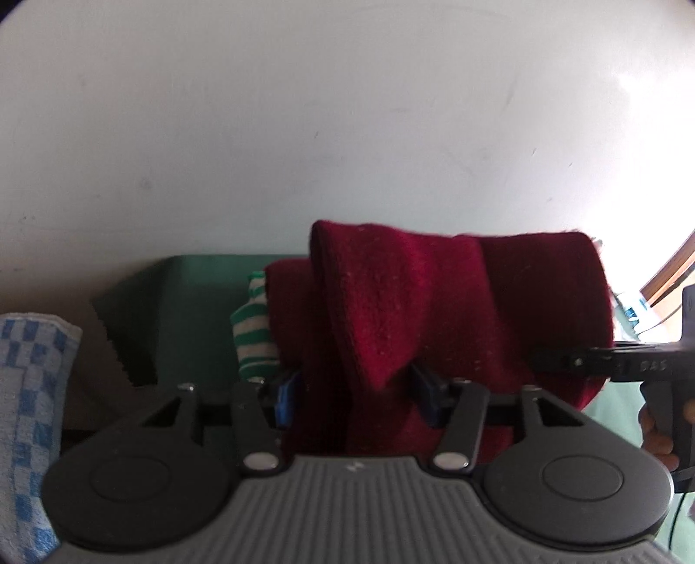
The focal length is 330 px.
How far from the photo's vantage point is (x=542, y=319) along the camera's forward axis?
180 mm

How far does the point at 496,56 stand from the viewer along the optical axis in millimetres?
203

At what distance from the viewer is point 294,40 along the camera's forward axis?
16.4cm

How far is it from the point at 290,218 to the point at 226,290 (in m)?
0.087

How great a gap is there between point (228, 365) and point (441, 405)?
17.4 cm

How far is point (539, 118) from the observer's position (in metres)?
0.267

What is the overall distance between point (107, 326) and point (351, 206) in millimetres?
318

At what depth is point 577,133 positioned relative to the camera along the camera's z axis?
11.53 inches

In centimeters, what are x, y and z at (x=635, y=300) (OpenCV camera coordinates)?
(105.8, 4.5, 89.0)

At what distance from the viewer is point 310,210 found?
0.938 ft

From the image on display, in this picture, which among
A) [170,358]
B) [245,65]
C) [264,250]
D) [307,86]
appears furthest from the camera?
[264,250]

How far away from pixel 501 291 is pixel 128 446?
0.646 ft

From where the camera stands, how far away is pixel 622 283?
82.5cm

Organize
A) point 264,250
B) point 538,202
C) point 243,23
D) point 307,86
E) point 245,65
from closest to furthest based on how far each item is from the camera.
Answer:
point 243,23 < point 245,65 < point 307,86 < point 264,250 < point 538,202

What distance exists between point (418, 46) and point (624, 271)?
96.9 cm

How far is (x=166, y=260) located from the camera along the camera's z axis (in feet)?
0.885

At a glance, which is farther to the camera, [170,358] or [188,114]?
[170,358]

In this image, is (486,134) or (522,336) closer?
(522,336)

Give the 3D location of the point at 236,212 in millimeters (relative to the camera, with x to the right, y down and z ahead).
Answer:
(-106, -66, 261)

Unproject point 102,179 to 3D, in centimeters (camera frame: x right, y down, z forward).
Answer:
(-20.2, -8.6, 18.5)

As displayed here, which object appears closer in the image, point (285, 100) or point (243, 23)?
point (243, 23)

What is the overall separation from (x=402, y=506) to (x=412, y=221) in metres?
0.315

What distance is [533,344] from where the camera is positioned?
18.1 cm
